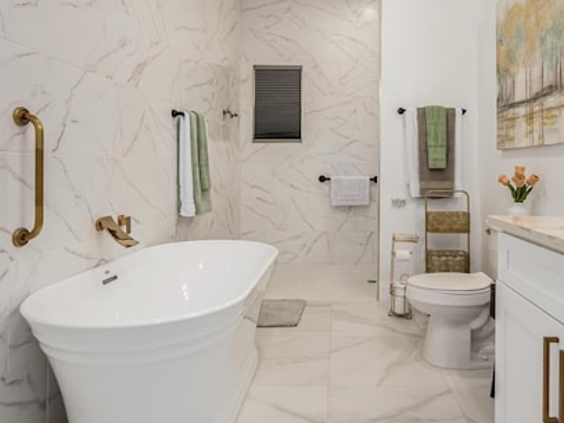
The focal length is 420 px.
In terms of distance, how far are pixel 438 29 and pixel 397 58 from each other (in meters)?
0.38

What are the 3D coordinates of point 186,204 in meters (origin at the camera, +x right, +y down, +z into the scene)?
(-0.60, -0.05, 2.77)

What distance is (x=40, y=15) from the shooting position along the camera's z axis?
159 cm

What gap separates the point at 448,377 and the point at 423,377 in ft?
0.41

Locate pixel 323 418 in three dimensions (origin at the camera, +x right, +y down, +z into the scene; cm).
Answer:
(18, 86, 178)

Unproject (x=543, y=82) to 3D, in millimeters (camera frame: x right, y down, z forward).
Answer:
(1351, -664, 1957)

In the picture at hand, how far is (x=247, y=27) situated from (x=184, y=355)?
12.4ft

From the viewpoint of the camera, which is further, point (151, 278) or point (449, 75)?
point (449, 75)

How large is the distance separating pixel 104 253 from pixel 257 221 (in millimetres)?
2481

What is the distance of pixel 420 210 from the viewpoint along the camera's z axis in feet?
9.99

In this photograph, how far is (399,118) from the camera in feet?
9.91

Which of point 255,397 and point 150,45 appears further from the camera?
point 150,45

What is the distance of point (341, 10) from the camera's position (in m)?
4.21

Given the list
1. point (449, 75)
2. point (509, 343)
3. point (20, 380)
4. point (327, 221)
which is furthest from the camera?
point (327, 221)

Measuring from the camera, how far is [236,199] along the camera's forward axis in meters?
4.36

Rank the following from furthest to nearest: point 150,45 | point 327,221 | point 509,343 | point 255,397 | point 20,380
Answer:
point 327,221 > point 150,45 > point 255,397 > point 20,380 > point 509,343

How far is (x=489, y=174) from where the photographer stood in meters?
2.78

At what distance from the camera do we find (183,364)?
1.44 meters

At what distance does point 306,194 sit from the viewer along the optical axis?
4.39m

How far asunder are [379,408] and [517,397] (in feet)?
2.51

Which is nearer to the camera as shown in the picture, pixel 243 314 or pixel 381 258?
pixel 243 314

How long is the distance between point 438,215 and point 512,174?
0.60m

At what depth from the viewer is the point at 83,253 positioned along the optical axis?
1911 millimetres
